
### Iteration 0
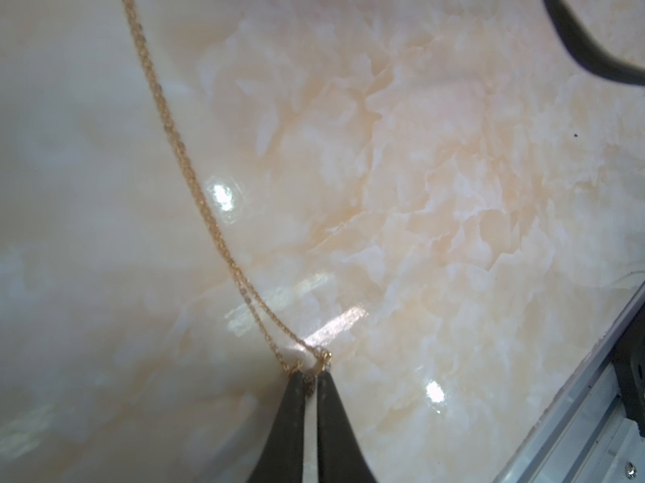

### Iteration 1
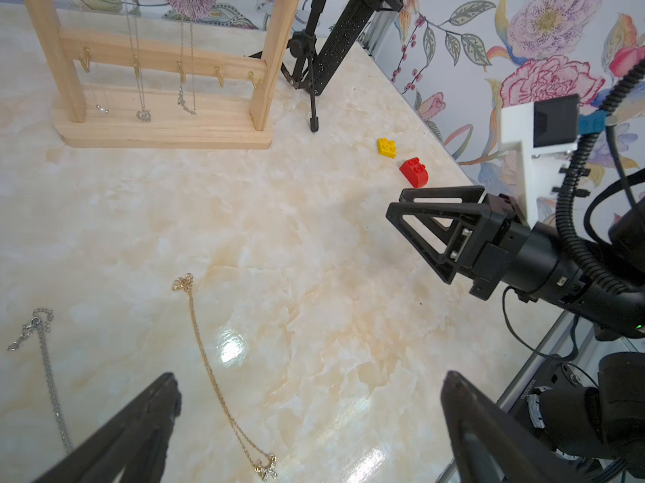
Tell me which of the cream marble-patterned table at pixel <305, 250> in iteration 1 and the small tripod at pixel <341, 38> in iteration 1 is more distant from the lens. the small tripod

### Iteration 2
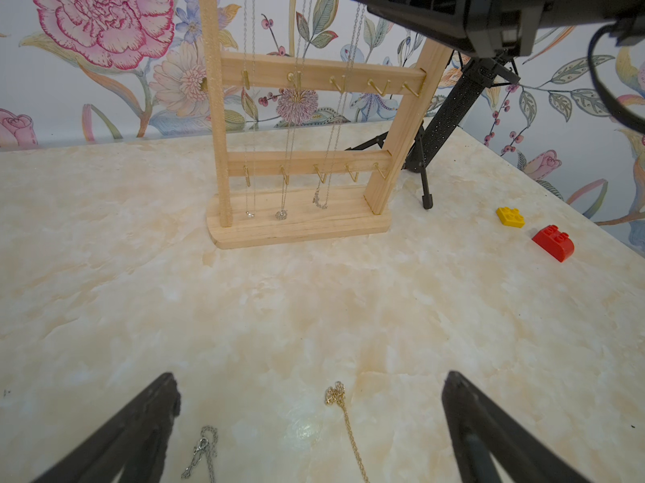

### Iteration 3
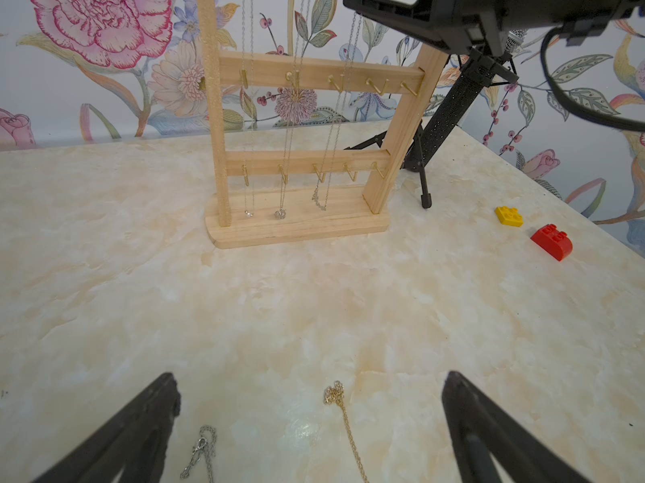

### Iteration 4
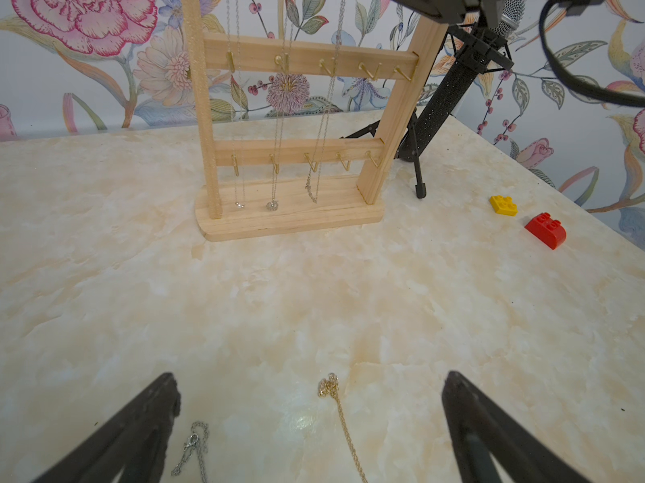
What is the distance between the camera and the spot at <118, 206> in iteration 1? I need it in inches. 10.8 inches
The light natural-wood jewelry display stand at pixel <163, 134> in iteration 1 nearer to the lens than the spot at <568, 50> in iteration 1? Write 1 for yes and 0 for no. 1
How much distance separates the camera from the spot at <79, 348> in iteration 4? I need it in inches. 8.6 inches
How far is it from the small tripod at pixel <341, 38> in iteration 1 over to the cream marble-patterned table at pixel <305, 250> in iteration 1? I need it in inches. 13.0 inches
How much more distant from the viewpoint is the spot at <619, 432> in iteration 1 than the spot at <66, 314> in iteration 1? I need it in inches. 1.8 inches
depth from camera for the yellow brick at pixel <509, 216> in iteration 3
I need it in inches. 17.5 inches
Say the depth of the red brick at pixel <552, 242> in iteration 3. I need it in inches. 16.4 inches
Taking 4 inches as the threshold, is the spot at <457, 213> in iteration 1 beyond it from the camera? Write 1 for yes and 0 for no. 1
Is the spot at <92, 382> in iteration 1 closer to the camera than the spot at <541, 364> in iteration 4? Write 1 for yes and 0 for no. 1
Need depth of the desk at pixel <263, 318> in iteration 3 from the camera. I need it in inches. 10.8 inches
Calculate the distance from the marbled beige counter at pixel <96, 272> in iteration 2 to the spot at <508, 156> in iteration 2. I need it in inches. 32.9 inches
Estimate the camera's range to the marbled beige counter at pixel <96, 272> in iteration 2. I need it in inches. 10.7 inches
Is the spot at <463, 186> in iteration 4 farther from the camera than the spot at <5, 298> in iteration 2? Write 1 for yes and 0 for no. 1
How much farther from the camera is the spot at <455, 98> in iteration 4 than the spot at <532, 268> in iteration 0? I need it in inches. 9.8 inches
